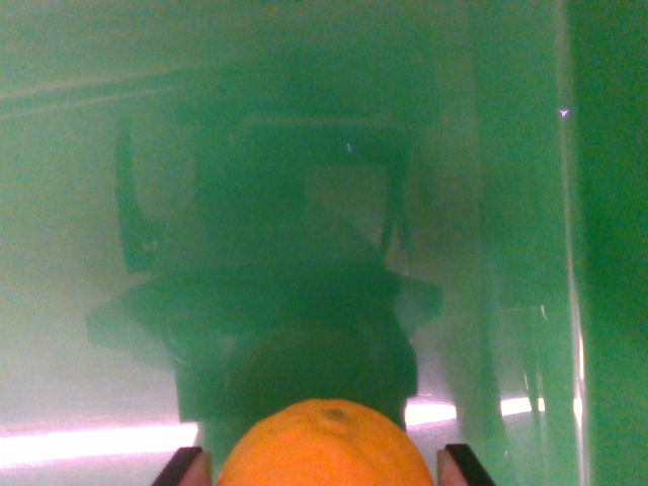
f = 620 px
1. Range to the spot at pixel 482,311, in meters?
0.170 meters
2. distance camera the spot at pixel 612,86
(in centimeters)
15.2 centimeters
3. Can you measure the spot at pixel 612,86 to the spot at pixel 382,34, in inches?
2.3 inches
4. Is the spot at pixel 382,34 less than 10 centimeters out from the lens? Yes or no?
no
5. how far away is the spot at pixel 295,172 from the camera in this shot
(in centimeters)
15.6 centimeters
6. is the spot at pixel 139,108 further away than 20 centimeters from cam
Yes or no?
no
